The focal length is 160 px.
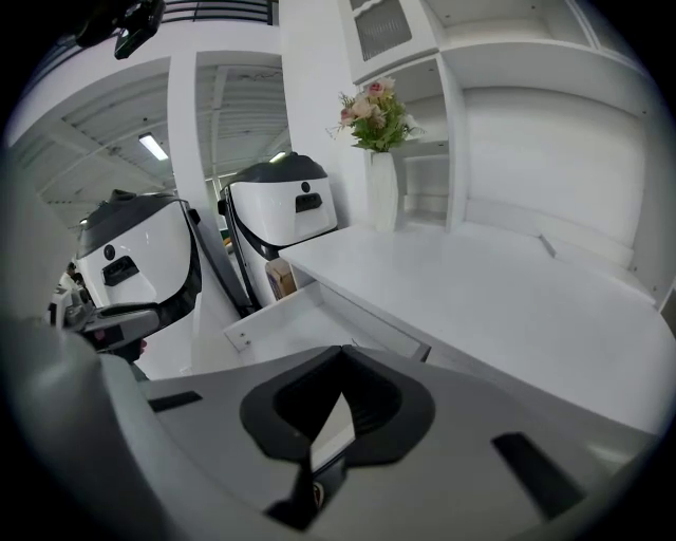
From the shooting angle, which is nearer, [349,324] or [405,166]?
[349,324]

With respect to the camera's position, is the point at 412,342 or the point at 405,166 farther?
the point at 405,166

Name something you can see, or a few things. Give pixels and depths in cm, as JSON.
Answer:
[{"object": "drawer", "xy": [290, 321], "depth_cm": 44.2}]

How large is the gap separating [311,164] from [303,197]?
190 millimetres

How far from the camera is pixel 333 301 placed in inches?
18.18

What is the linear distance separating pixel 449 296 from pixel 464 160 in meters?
0.465

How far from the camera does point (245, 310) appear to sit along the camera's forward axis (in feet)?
4.089

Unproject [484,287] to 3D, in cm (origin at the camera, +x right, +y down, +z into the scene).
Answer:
(19.5, 2.4, 17.6)

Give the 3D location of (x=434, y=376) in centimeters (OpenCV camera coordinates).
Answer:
(4.6, 5.3, 6.5)

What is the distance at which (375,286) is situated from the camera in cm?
21.4

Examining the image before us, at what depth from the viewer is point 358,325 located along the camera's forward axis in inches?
15.80

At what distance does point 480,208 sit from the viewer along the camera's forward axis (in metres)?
0.454

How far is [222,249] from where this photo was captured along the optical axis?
1.113 m

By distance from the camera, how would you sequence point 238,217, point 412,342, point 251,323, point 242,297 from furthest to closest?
point 242,297 > point 238,217 > point 251,323 > point 412,342

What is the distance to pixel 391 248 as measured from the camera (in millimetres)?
328

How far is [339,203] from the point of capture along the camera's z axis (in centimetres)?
103.9

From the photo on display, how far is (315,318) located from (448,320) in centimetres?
36.9

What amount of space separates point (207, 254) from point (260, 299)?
1.569 feet
